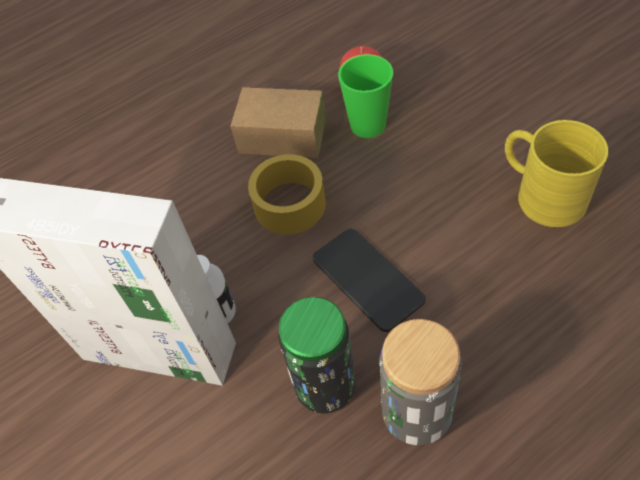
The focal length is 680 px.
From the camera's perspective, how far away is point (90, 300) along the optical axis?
25.85 inches

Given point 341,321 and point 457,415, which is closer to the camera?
point 341,321

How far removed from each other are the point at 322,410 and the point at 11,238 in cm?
35.8

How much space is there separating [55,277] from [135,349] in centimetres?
14.7

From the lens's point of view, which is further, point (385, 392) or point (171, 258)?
point (385, 392)

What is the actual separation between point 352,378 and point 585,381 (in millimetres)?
255

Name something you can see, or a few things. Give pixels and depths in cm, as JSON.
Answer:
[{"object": "jar", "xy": [318, 354], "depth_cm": 62.6}, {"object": "box", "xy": [279, 122], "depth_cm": 92.1}]

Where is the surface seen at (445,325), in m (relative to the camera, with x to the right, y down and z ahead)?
(0.146, 0.100, 0.794)

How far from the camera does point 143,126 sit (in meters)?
1.023

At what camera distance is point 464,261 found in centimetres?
84.0

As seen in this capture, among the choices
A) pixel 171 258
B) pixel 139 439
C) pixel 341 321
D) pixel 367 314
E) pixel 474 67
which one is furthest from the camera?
pixel 474 67

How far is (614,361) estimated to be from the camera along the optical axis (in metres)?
0.751

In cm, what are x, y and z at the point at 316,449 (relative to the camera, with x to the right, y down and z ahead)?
(-0.4, 22.3, 72.7)

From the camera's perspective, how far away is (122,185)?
961 mm

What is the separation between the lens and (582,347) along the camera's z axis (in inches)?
30.05

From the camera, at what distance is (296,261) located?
2.830 feet

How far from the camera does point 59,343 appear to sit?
0.828 metres

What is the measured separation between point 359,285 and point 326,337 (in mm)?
199
